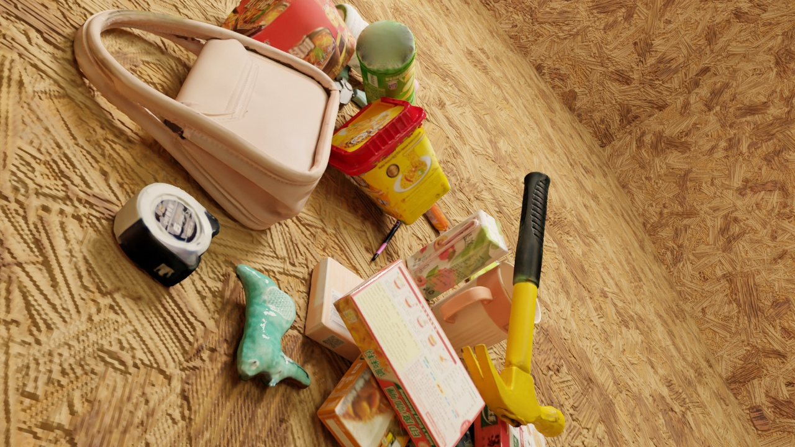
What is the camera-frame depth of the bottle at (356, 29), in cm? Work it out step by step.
Edges: (339, 4), (414, 92)
Real span parallel to the image plane ≈ 18.1 cm
Span in the image = √((414 - 339)² + (92 - 4)²) = 116 px
Focal length ≈ 570 px
Distance from the camera = focal length × real span / span in the image = 570 × 18.1 / 116 = 88.9 cm
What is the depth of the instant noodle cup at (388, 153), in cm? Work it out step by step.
Edges: (354, 114), (436, 202)
Real span parallel to the image plane ≈ 14.5 cm
Span in the image = √((436 - 354)² + (202 - 114)²) = 120 px
Distance from the camera = focal length × real span / span in the image = 570 × 14.5 / 120 = 68.9 cm
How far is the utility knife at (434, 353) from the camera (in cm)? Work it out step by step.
Edges: (386, 287), (468, 428)
Real span parallel to the image plane ≈ 18.4 cm
Span in the image = √((468 - 386)² + (428 - 287)²) = 163 px
Distance from the camera = focal length × real span / span in the image = 570 × 18.4 / 163 = 64.3 cm
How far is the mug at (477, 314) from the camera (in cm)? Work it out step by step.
Edges: (435, 315), (514, 267)
Real span parallel to the image plane ≈ 11.0 cm
Span in the image = √((514 - 435)² + (315 - 267)²) = 92 px
Distance from the camera = focal length × real span / span in the image = 570 × 11.0 / 92 = 68.2 cm
